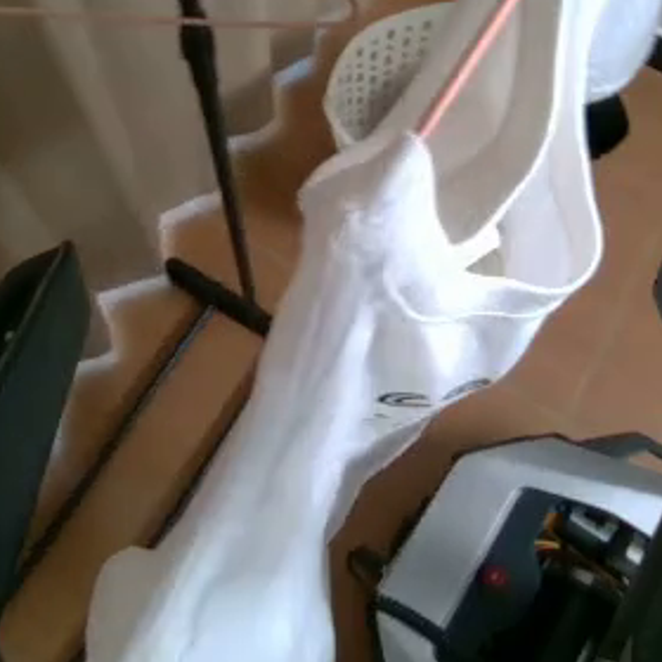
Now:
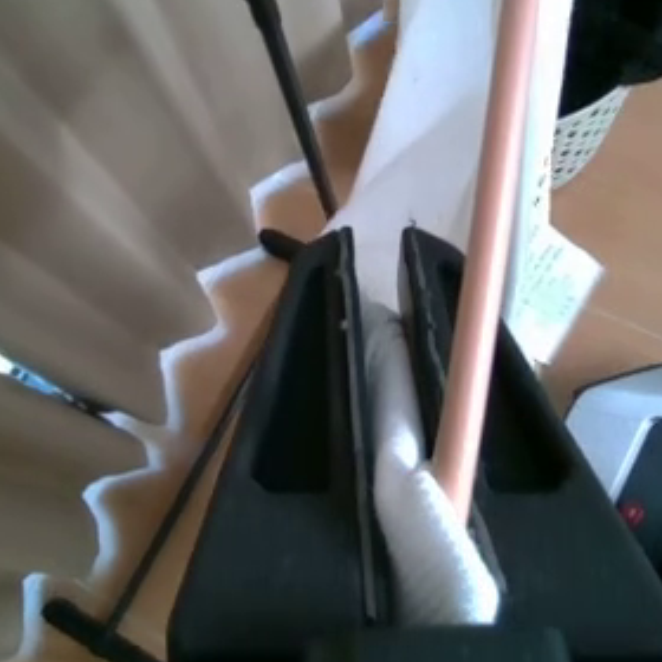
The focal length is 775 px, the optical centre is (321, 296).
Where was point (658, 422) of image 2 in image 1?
[527, 491]
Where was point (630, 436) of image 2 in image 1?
[500, 501]
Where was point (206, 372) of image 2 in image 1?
[94, 398]
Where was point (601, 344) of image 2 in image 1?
[485, 408]
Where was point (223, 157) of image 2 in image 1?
[139, 187]
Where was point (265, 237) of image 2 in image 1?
[171, 267]
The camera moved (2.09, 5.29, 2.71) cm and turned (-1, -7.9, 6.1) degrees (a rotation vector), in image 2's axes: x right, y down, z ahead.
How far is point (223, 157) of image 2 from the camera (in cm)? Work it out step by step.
In image 1: (139, 187)
Lens distortion: small
Corrected for the turn = (139, 187) rotated by (1, 7.9, -6.1) degrees = (237, 190)
Shift in y = 190 - 157 = 33 px
Pixels from centre = 190 - 296 = -106 px
Depth = (focal length · move down - pixels from centre · move ahead) / shift = (775 · 5.29 - (-106) · 2.71) / 33 = (4099.75 - (-287.26)) / 33 = 4387.01 / 33 = 132.9 cm
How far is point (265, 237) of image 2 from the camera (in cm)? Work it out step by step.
In image 1: (171, 267)
Lens distortion: small
Corrected for the turn = (171, 267) rotated by (1, 7.9, -6.1) degrees = (277, 264)
Shift in y = 264 - 237 = 27 px
Pixels from centre = 264 - 296 = -32 px
Depth = (focal length · move down - pixels from centre · move ahead) / shift = (775 · 5.29 - (-32) · 2.71) / 27 = (4099.75 - (-86.72)) / 27 = 4186.47 / 27 = 155.1 cm
